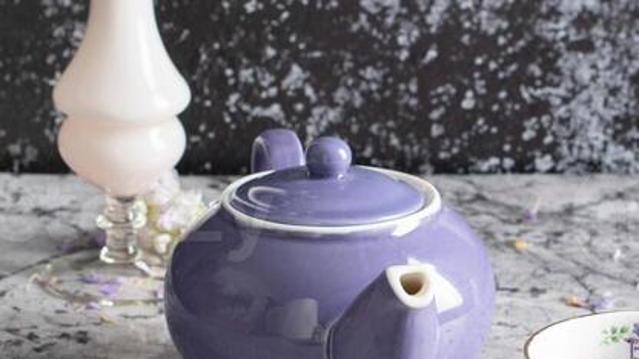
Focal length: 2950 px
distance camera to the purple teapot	1.11 metres
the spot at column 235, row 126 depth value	1.57 metres
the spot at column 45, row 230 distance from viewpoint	1.45 metres
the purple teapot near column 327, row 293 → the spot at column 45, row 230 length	0.37 metres
